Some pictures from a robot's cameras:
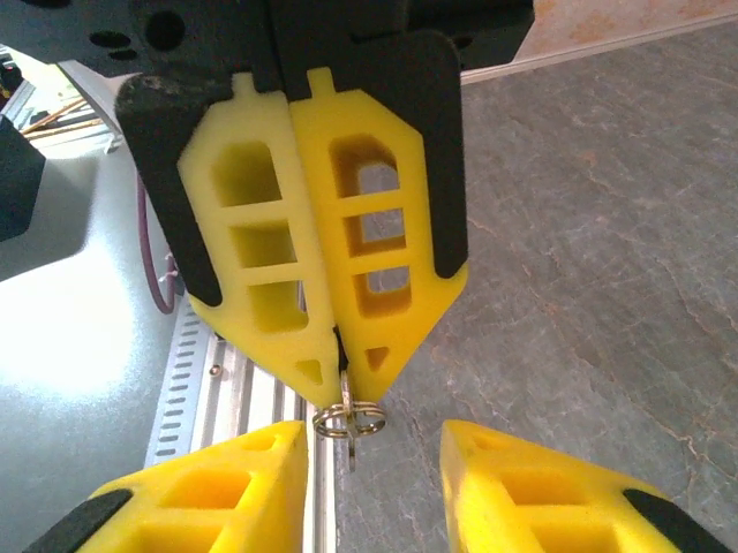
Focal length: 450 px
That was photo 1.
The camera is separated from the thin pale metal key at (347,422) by 0.09 metres.
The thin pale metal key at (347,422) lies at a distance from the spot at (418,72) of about 0.06 metres.
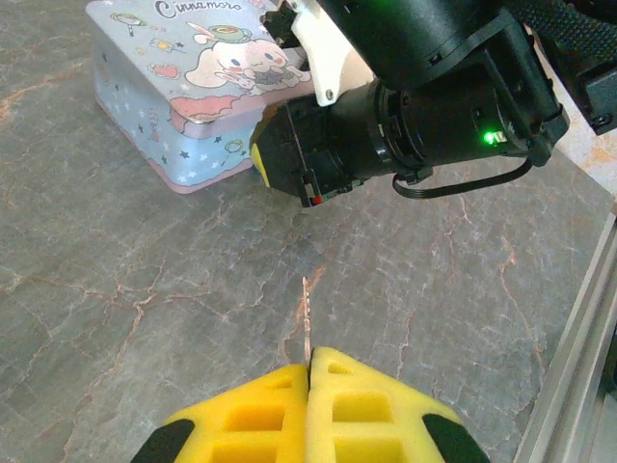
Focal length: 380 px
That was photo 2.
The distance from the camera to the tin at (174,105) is 0.23 metres.
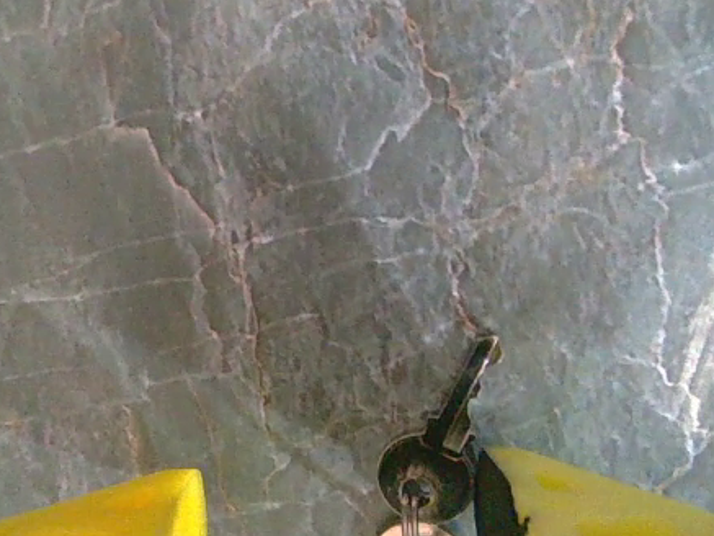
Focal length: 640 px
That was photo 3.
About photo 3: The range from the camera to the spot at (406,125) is 0.08 metres.
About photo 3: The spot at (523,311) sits 0.09 metres from the camera.
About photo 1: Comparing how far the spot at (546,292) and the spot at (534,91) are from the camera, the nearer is the spot at (546,292).
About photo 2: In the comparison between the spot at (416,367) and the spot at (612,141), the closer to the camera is the spot at (416,367).
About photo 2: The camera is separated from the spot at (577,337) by 0.37 metres.
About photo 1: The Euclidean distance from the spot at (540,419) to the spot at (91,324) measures 0.44 metres.
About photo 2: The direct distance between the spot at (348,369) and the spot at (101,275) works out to 0.20 metres.
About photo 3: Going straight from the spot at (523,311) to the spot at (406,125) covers 0.03 metres.
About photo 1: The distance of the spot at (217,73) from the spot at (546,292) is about 0.35 metres.
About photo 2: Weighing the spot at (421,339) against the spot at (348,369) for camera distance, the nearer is the spot at (348,369).
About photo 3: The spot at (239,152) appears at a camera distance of 0.08 metres.
